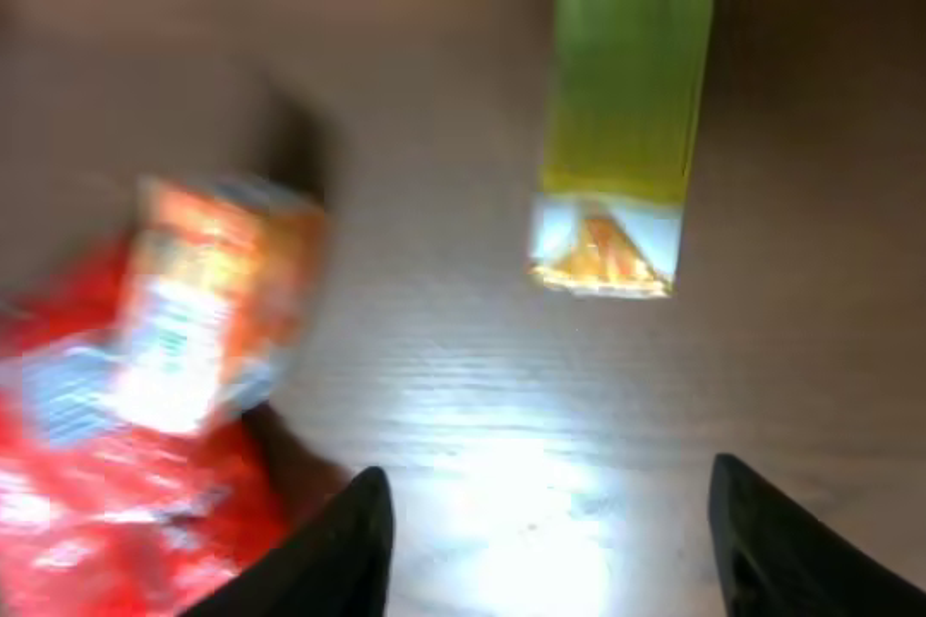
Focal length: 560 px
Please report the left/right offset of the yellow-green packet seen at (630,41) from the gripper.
right: 21 mm
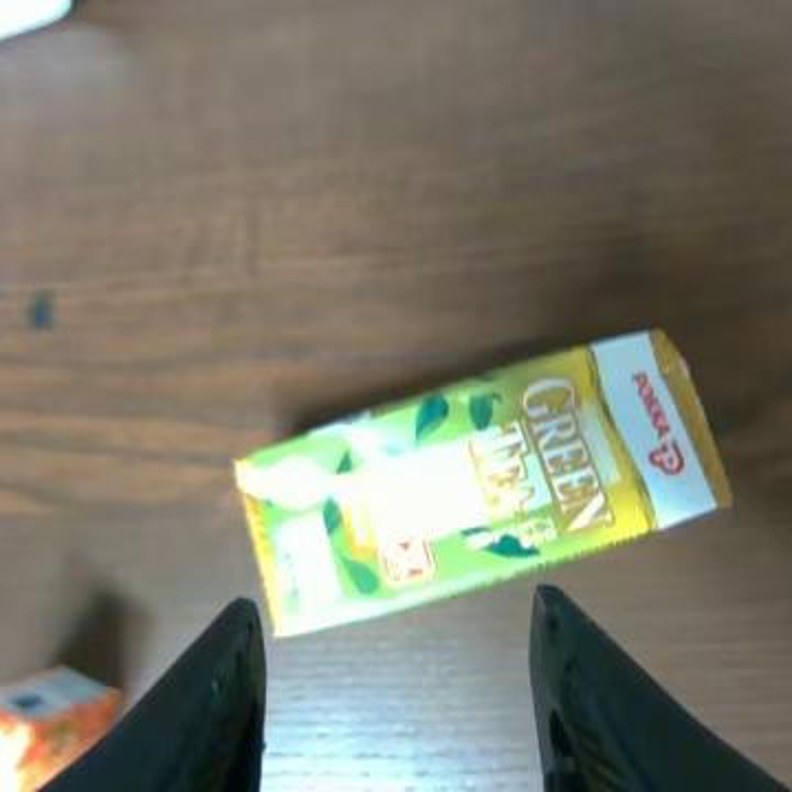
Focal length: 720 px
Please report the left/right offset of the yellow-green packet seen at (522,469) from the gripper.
right: 38 mm
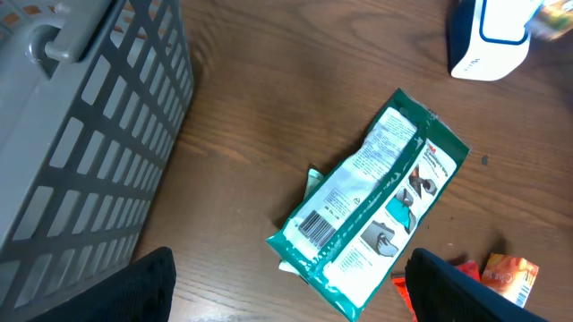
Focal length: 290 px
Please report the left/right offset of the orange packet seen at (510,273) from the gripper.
right: 269 mm
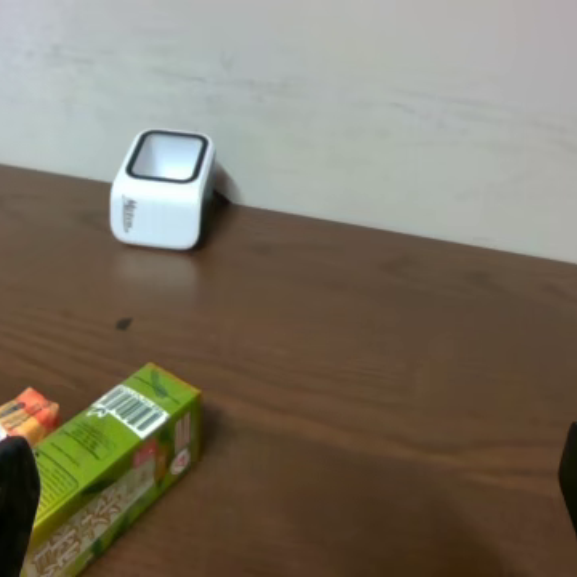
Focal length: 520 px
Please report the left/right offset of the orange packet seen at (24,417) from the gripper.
left: 124 mm
